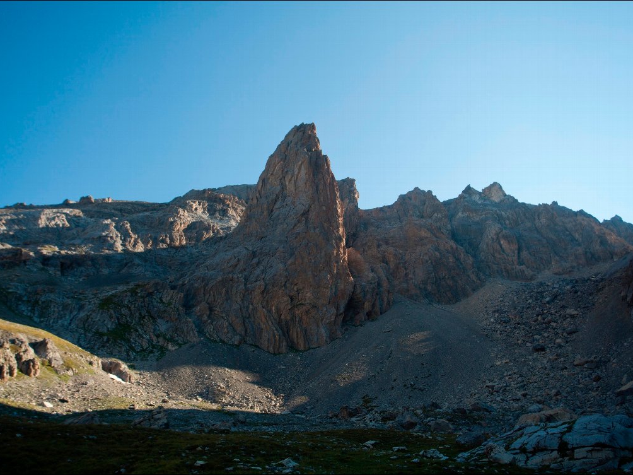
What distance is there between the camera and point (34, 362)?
6962cm

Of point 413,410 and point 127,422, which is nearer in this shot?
point 127,422

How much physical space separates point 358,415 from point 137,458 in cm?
5080

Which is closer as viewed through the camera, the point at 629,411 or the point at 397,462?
the point at 397,462

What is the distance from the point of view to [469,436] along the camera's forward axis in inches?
1973

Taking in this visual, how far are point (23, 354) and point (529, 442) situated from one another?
7435 cm

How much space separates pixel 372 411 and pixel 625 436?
47323 mm

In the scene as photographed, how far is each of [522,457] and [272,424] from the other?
133 ft

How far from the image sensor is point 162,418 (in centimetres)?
5923

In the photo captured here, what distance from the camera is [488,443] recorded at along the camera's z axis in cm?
4454

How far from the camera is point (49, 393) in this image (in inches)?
2551

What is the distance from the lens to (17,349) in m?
70.6

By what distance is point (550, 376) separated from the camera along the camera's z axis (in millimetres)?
78995

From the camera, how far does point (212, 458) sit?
36.1m

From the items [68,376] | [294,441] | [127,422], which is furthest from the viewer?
[68,376]

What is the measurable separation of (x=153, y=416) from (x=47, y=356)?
28551 mm

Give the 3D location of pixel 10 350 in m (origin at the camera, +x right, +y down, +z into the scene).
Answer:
(-50.12, 18.47, 68.82)

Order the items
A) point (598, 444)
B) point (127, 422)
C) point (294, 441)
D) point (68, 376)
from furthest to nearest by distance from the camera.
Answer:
point (68, 376), point (127, 422), point (294, 441), point (598, 444)

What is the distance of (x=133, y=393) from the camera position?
77.1 m

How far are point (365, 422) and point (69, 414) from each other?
4568 cm

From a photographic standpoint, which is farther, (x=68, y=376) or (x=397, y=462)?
(x=68, y=376)

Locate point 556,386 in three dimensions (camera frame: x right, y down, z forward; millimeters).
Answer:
(40875, 25408, 74893)

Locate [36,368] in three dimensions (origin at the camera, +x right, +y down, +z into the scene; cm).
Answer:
(-4602, 2152, 6914)
